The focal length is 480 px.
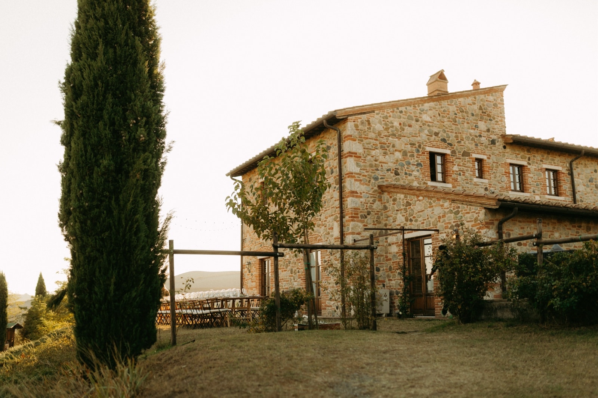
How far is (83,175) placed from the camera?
6.32 metres

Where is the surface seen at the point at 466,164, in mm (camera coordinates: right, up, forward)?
(4866, 1017, 13984)

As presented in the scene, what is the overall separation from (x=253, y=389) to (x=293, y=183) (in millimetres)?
5170

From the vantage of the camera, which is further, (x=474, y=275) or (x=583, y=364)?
(x=474, y=275)

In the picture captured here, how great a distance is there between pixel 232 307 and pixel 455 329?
6520mm

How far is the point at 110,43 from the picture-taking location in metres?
6.82

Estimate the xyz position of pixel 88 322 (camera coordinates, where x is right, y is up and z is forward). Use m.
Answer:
(-2.65, -1.56, 6.04)

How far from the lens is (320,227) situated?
1339 centimetres

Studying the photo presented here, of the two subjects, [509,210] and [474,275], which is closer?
[474,275]

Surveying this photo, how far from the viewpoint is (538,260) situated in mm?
7430

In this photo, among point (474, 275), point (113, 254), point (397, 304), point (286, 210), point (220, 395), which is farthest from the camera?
point (397, 304)

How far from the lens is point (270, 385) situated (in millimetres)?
4156

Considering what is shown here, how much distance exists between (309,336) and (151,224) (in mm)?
2633

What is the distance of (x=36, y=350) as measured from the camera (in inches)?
422

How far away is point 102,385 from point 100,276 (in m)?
1.50

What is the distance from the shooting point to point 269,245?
49.9 feet

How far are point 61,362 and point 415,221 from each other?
785cm

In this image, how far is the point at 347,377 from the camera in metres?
4.44

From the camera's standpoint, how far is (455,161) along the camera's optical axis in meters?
13.8

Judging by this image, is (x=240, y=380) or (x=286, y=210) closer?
(x=240, y=380)

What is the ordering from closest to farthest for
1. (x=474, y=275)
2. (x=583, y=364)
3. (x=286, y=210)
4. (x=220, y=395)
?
1. (x=220, y=395)
2. (x=583, y=364)
3. (x=474, y=275)
4. (x=286, y=210)

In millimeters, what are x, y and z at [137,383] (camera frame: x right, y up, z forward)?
(-1551, -1773, 4621)

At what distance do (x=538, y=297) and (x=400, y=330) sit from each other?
2295 millimetres
